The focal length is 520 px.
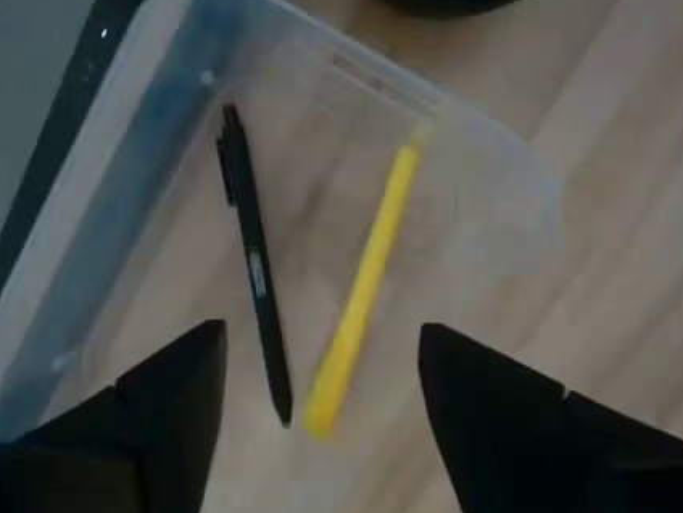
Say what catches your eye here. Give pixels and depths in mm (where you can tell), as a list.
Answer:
- thin black pencil (255, 287): 230 mm
- yellow pencil (363, 287): 225 mm
- clear plastic tub (73, 312)

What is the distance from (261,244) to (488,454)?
162mm

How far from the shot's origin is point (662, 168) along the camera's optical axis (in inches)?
9.16

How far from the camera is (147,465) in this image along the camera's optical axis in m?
0.058

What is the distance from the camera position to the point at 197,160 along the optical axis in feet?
0.746

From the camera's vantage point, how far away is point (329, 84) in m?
0.225

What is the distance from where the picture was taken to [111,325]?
237mm

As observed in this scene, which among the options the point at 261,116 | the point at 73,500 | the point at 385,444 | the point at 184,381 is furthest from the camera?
the point at 385,444

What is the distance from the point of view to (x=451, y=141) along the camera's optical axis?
23.0 cm

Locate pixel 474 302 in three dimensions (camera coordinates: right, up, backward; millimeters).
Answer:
(58, -20, -239)

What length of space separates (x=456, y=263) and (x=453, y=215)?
0.021 m

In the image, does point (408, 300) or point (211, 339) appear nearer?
point (211, 339)

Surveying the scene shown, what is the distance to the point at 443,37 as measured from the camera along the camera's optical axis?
22.4cm

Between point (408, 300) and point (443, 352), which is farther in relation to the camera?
point (408, 300)

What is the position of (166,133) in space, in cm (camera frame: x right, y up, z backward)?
(-7.6, 5.3, -21.8)

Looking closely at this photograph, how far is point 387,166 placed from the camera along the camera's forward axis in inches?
9.03

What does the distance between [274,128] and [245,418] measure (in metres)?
0.135

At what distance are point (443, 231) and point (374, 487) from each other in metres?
0.125
